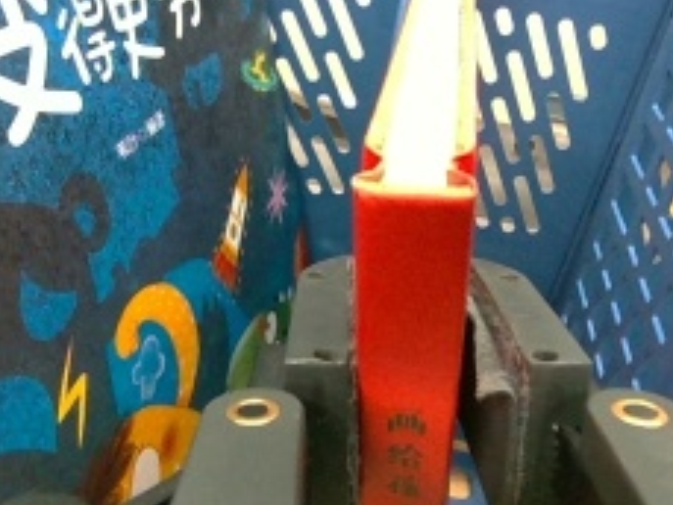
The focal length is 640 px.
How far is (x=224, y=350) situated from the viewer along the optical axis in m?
0.202

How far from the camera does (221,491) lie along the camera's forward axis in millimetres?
57

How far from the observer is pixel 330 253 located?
0.286 meters

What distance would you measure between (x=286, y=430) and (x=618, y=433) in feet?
0.114

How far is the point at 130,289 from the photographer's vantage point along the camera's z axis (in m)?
0.151

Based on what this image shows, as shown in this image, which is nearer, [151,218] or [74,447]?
[74,447]

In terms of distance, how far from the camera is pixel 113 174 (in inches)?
5.65

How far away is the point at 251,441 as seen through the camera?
6.4 cm

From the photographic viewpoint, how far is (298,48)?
0.238 m

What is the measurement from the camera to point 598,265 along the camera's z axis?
0.229 meters

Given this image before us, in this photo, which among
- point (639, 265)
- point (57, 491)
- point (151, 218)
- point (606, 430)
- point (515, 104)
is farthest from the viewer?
point (515, 104)

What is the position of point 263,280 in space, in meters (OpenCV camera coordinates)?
(-0.026, 0.010, 0.230)

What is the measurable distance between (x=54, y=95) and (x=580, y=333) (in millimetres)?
189

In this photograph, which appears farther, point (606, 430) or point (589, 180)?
point (589, 180)

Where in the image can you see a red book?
(407,303)

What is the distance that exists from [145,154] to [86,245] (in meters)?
0.031

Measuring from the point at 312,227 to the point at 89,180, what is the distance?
150 mm

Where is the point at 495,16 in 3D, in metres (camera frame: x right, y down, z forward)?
(0.054, -0.080, 0.218)
